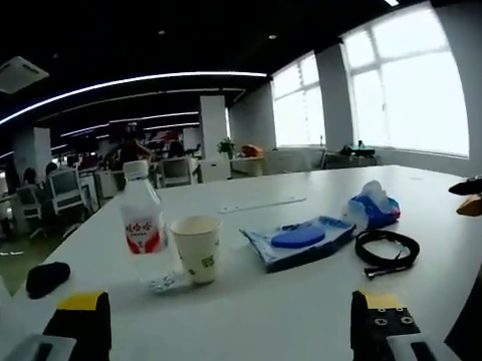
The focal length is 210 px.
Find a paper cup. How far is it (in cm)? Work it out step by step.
Position in the image: (204, 253)
Endpoints: (177, 249), (218, 249)
Size in pixels = 218 - 177 = 41 px
Physical size ≈ 5.5 cm
Depth = focal length · physical size / size in pixels = 210 · 5.5 / 41 = 28.2 cm
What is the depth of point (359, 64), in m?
2.107
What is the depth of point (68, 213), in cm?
229.2
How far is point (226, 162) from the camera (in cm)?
348.5
